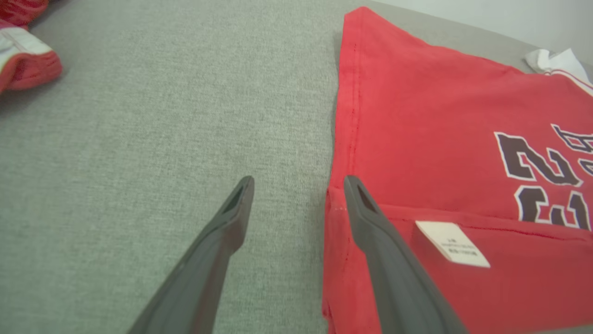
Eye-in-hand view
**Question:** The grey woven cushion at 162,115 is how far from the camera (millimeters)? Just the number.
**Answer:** 148

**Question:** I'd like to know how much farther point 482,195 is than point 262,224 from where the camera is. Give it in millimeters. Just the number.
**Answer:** 30

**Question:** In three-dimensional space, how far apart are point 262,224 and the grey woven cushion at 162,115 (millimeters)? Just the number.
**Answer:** 101

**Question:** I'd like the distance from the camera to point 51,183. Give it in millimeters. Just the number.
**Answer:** 122

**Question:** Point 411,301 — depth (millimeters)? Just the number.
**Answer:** 57

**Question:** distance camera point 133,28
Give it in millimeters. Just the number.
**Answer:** 186

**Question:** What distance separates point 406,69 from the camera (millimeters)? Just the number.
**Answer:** 201

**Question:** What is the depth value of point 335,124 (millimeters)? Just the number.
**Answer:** 165

